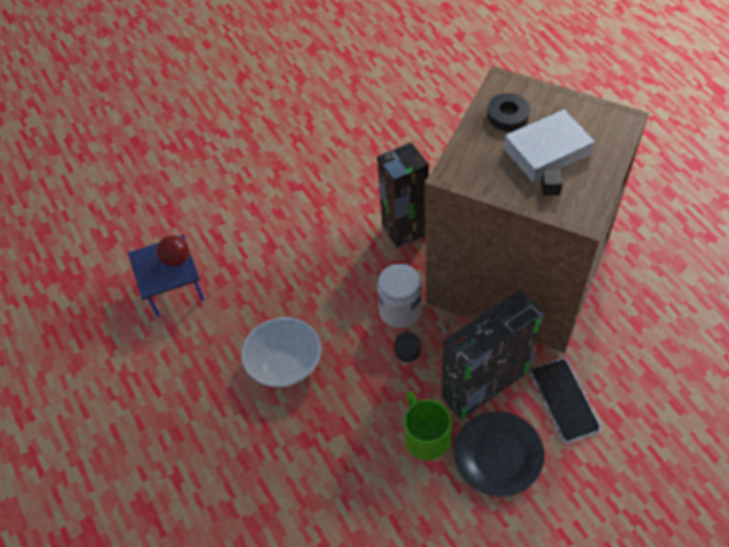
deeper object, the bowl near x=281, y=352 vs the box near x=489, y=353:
The bowl
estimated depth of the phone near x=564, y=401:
1.36 m
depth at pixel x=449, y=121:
1.78 m
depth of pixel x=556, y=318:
1.35 m
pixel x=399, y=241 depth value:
1.57 m
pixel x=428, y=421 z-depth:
1.36 m
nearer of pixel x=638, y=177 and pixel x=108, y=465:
Pixel x=108, y=465
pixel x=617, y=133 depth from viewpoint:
1.27 m
